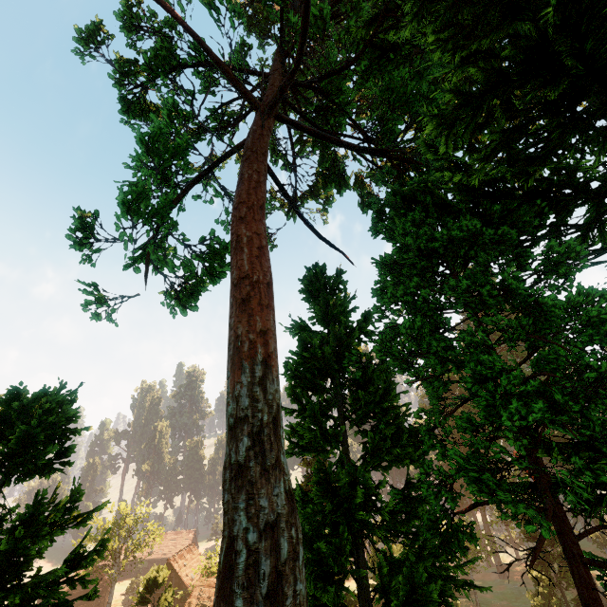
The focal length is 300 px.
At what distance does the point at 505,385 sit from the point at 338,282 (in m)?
8.73

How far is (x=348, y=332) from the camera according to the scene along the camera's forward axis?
13156 millimetres

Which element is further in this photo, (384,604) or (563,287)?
(563,287)

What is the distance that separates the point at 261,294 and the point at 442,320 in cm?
883

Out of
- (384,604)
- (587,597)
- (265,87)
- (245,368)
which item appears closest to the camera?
(245,368)

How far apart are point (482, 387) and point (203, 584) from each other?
180ft

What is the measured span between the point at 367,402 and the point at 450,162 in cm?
1058

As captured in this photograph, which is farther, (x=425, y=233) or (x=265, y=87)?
(x=265, y=87)

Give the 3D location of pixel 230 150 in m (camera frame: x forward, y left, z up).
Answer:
(14.37, 3.43, 7.25)

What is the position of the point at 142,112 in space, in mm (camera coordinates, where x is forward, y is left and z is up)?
(19922, 10552, 12545)

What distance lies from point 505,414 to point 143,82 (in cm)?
2475

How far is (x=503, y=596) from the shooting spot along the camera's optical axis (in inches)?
1794

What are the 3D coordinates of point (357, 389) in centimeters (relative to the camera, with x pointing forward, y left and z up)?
(1254, -221, -355)

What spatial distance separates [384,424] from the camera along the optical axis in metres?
11.5

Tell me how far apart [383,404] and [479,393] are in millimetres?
3151

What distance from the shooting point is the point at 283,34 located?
19.2 meters

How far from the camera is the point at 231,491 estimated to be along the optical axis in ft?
16.2

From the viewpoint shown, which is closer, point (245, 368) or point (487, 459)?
point (245, 368)

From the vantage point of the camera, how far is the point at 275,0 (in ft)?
52.9

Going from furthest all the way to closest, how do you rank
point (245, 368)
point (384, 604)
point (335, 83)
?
point (335, 83) > point (384, 604) > point (245, 368)

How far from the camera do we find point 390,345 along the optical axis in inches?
465

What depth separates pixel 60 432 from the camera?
11406 mm

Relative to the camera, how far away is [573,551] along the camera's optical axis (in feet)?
31.9
